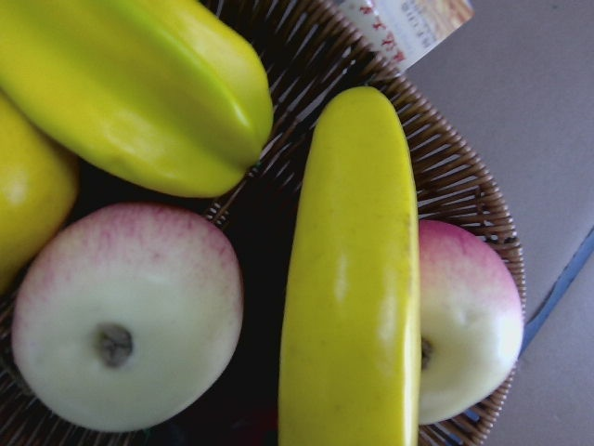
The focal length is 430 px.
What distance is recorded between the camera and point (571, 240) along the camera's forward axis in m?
0.255

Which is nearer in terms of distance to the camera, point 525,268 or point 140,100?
point 140,100

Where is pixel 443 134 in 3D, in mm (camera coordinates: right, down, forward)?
(61, -37, 181)

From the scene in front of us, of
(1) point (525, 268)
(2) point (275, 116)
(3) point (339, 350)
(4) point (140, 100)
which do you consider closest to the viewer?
(3) point (339, 350)

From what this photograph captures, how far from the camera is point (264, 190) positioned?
7.98 inches

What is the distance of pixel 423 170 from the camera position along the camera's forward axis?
0.648 feet

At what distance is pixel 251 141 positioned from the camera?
14.6 cm

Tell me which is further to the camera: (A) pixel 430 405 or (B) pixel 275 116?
(B) pixel 275 116

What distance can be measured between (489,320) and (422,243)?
0.117ft

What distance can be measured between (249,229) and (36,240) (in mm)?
88

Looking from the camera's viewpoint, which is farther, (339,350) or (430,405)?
(430,405)

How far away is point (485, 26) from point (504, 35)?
0.012m

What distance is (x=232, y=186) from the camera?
0.156 m

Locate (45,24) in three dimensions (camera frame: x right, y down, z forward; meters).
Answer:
(-0.075, -0.058, 0.126)

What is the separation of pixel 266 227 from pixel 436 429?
0.135 m

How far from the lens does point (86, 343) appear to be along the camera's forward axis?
12.9 cm

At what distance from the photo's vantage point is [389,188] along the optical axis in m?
0.122

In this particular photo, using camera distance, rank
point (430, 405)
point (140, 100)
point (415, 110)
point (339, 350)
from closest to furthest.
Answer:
point (339, 350)
point (140, 100)
point (430, 405)
point (415, 110)

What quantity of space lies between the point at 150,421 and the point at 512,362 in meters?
0.131

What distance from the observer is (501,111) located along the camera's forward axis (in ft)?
0.766

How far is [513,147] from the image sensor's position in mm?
238

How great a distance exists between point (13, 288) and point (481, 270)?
0.175m

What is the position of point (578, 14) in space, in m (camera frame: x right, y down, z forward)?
(0.155, -0.114, 0.235)
